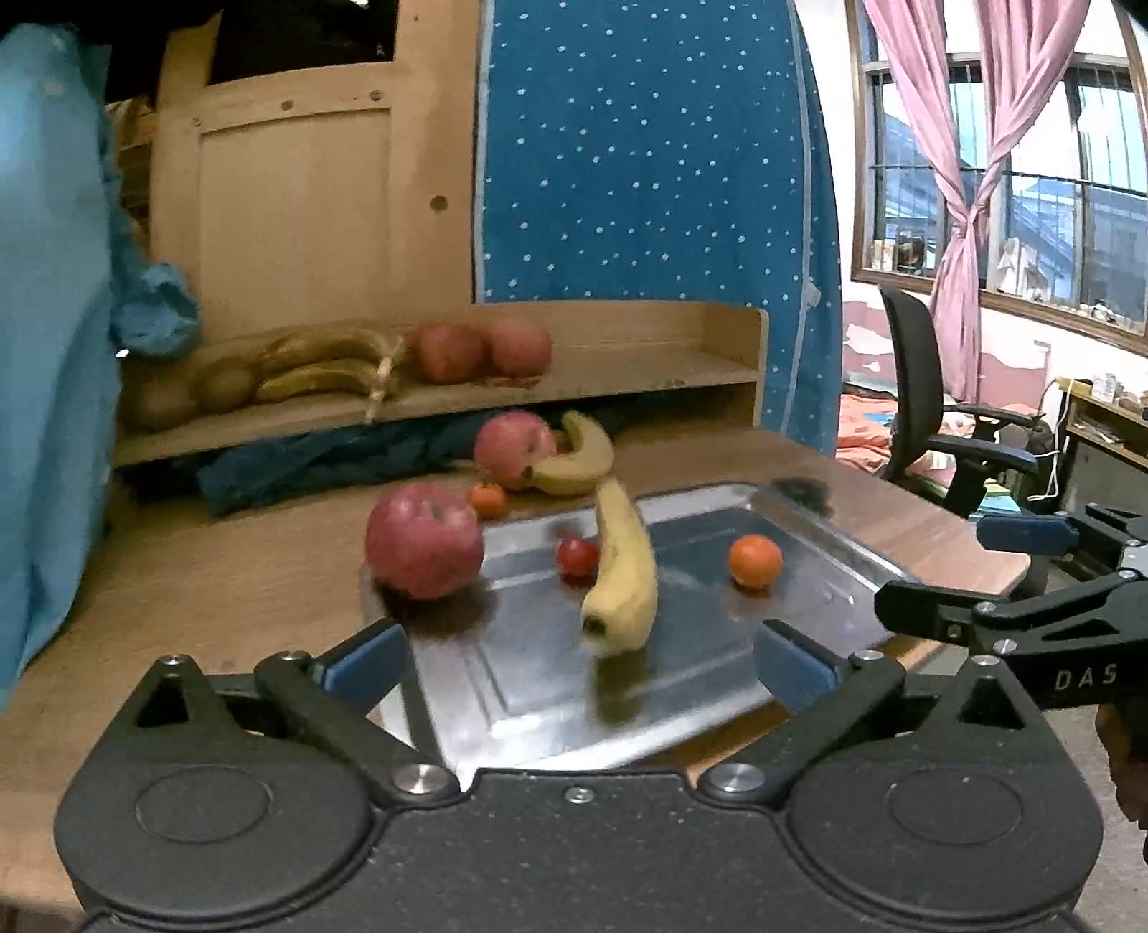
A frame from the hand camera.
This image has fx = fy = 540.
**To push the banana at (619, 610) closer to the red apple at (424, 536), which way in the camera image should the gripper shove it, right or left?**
left

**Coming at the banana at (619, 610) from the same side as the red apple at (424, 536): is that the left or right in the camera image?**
left

